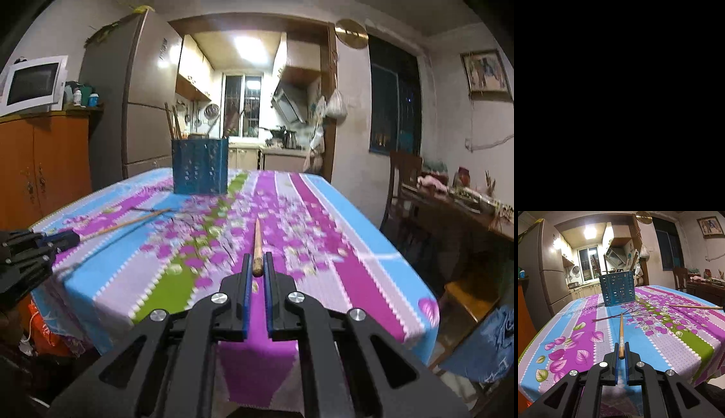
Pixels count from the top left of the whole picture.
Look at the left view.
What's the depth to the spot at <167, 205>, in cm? The camera is 39.8 centimeters from the spot at <167, 205>.
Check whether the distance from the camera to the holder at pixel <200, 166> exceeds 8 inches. yes
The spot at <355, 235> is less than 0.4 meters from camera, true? yes
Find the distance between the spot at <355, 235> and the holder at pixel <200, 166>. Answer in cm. I get 36.5 centimeters.
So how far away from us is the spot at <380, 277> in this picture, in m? The camera is 0.202 meters from the spot at <380, 277>.
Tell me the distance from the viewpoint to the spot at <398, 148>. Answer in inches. Roughly 62.9 inches from the viewpoint.
